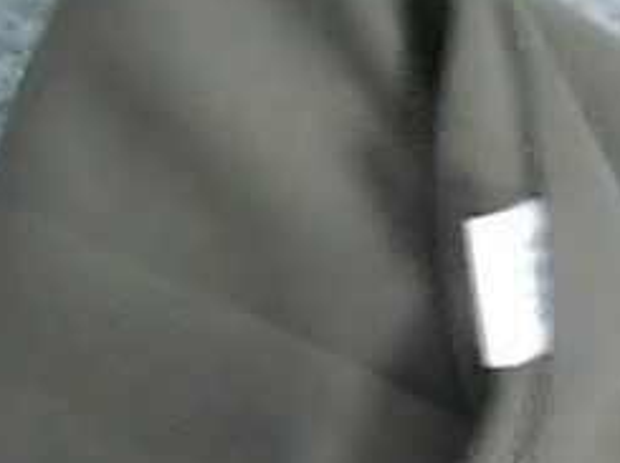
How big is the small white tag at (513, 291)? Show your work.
Physical size ≈ 1.9 cm
Opposite edges: (504, 211), (522, 362)
Apparent size = √((522 − 504)² + (362 − 211)²) = 152 px
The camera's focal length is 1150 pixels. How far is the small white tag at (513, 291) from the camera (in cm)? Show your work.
Depth = focal length × physical size ÷ apparent size = 1150 × 1.9 ÷ 152 = 14.4 cm
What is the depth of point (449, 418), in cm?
14.4
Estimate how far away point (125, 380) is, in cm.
14.5
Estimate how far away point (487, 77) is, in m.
0.143
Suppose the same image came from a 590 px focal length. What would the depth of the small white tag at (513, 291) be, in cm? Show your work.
Depth = focal length × physical size ÷ apparent size = 590 × 1.9 ÷ 152 = 7.4 cm
